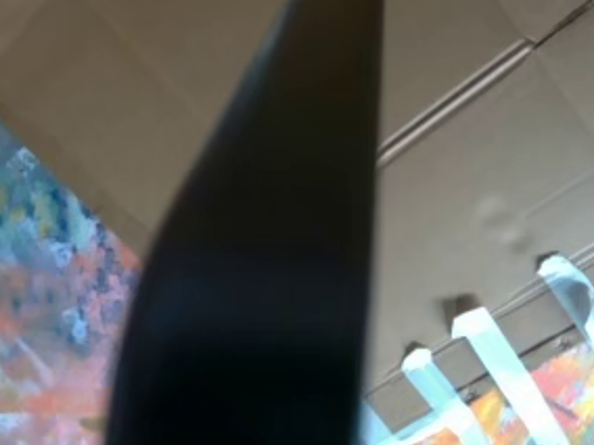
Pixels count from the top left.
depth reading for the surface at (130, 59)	90.4 centimeters
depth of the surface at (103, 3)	87.4 centimeters
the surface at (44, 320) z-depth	111.4 centimeters
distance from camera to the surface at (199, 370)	4.7 centimeters
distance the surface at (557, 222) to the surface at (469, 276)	14.4 centimeters
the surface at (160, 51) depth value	89.7 centimeters
